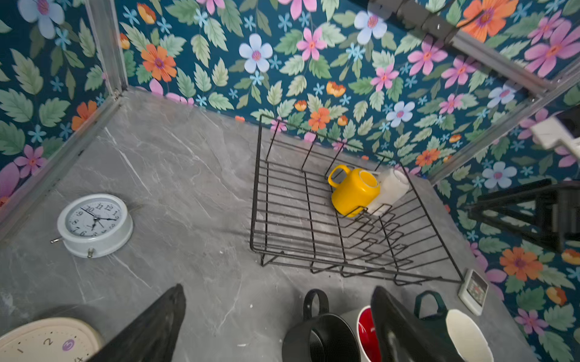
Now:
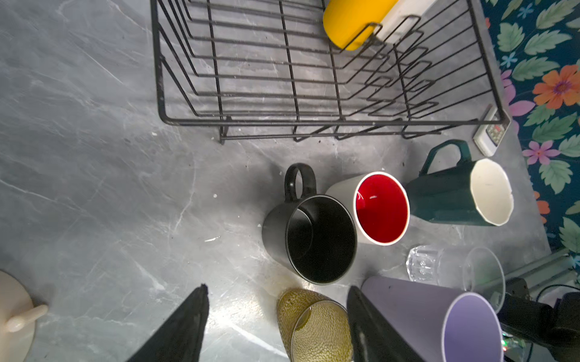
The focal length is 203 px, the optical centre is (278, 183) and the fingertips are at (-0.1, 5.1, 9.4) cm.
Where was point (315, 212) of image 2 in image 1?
[326, 336]
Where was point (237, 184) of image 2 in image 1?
[268, 300]
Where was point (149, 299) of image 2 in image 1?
out of view
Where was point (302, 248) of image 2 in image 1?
out of view
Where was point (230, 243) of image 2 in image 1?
[256, 352]
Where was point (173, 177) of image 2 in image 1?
[226, 285]
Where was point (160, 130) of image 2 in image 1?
[225, 250]
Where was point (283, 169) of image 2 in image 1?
[302, 293]
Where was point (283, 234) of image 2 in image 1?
[306, 347]
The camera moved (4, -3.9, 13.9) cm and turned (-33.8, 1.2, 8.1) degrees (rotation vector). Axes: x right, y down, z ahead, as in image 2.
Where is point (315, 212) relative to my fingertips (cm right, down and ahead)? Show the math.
In image 1: (326, 336)
Lens distortion: small, but non-square pixels can throw off triangulation
Estimated depth ≈ 27.3 cm
Right of the camera ≈ 5.0 cm
Down from the camera ≈ 3.7 cm
Offset = (right, down, depth) - fingertips = (5.0, 3.7, 27.3) - (-0.1, 5.1, 9.4) = (5.1, -1.4, 17.9) cm
Between the fingers? no
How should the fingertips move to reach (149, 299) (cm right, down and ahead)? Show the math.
In image 1: out of view, so can't triangulate
Estimated depth ≈ 22.9 cm
Right of the camera ≈ -14.5 cm
Down from the camera ≈ 12.3 cm
Offset = (right, down, depth) - fingertips = (-14.5, 12.3, 22.9) - (-0.1, 5.1, 9.4) = (-14.4, 7.2, 13.5) cm
Between the fingers? no
